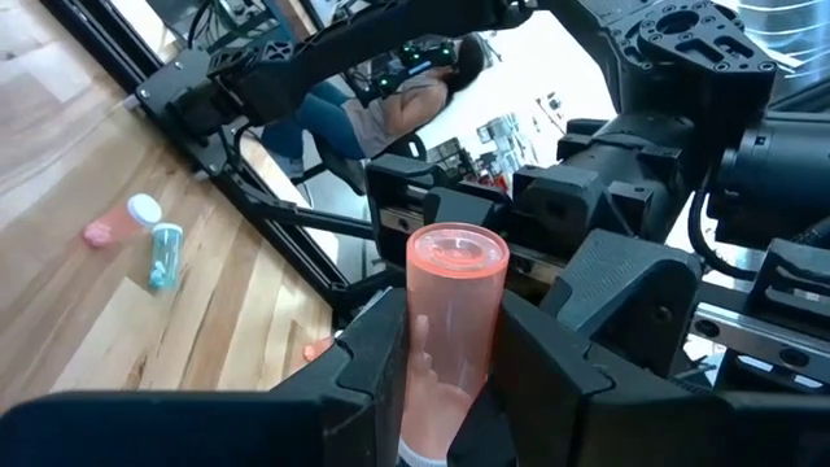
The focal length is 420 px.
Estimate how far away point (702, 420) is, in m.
0.04
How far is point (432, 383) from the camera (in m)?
0.11
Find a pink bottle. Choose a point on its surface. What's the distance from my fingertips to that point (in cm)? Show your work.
Where the fingertips would meet: at (456, 310), depth ≈ 11.0 cm
Pink bottle: at (134, 215), depth ≈ 34.2 cm
Ahead = object depth - fingertip depth = 34.2 - 11.0 = 23.2 cm
Right of the fingertips ≈ -24.3 cm
Down from the fingertips ≈ -3.6 cm
Straight-line distance = √(ahead² + right² + down²) = √(23.2² + (-24.3)² + (-3.6)²) = 33.8 cm
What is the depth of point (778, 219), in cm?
18.3
